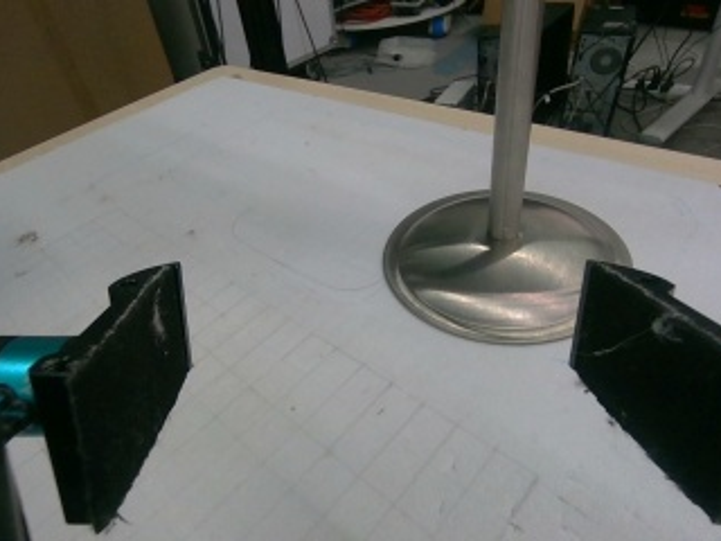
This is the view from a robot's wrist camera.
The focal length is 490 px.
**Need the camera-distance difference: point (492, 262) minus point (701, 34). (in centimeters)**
-186.2 cm

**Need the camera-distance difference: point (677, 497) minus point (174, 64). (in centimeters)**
-213.4 cm

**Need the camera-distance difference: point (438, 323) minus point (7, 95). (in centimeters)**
-142.7 cm

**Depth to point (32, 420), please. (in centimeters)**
6.0 cm

